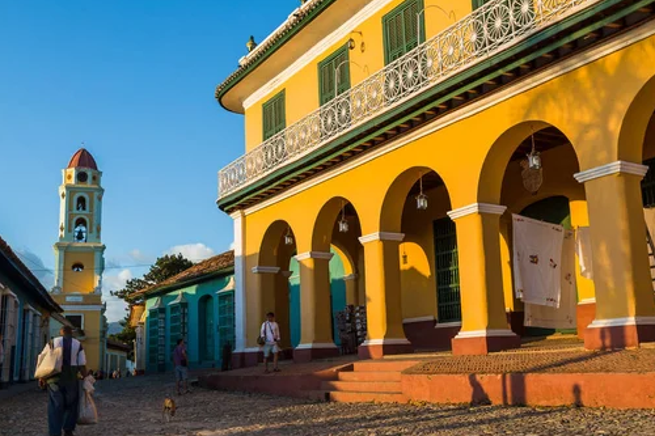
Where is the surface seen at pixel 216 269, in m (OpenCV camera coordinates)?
(-3.92, 1.81, 26.45)

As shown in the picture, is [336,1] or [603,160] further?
[336,1]

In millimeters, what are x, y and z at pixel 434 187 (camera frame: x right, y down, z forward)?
(2382, -672, 16615)

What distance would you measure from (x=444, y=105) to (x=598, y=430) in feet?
22.4

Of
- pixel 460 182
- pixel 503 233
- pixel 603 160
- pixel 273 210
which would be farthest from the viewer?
pixel 273 210

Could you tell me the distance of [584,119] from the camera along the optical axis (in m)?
10.3

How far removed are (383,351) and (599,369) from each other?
19.3 ft

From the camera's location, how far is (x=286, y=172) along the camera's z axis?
55.2 ft

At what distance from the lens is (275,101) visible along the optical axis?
19.3m

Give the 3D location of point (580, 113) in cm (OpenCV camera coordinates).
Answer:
(353, -146, 1035)

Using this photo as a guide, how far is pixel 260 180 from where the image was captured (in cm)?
1799

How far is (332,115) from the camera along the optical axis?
1567 cm

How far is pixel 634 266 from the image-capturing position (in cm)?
967

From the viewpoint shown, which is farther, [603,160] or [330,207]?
[330,207]

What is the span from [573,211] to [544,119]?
11.3ft

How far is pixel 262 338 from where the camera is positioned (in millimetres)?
15704

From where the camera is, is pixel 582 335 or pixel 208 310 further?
pixel 208 310

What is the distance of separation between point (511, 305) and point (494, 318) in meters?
3.09

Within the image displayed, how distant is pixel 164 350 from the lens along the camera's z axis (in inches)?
1207

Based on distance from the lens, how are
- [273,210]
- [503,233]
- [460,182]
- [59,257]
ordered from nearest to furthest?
[460,182] < [503,233] < [273,210] < [59,257]

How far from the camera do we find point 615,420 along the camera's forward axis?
7.23 m

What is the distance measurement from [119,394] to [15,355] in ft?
24.7

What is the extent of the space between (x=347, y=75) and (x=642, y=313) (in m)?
8.79
